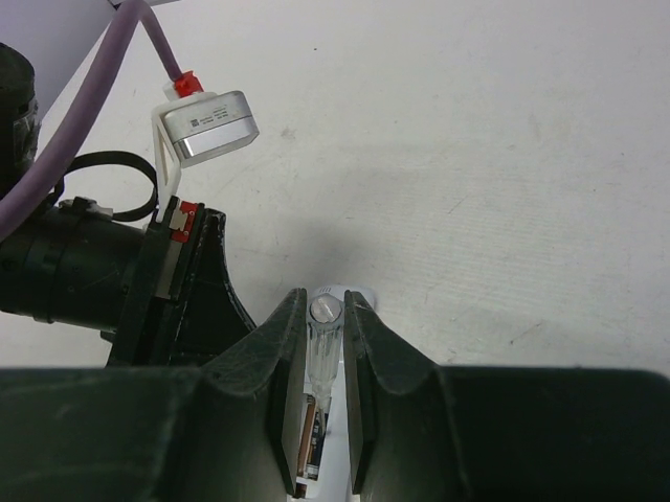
Operator: I want to know how far the surface at 398,442 is from the surface at 545,323. Answer in mm. Say it as you would aloud.
Robot: two hundred seventeen millimetres
Operator: Depth comparison between the surface at 619,382 and the surface at 183,278: which is farther?
Robot: the surface at 183,278
Operator: Taking 650 millimetres as the threshold, is the surface at 362,272 beyond it from the camera?
Robot: no
Operator: I need to know which is nearer the camera, the surface at 557,98 or the surface at 337,301.
Robot: the surface at 337,301
Operator: So how far away from us is the surface at 398,442 in this picture, in mm? Say it as you would aloud.
Robot: fifty millimetres
Operator: Looking at this photo, what's the depth of the surface at 545,323, in mm? Say it as you would aloud.
Robot: two hundred thirty-five millimetres
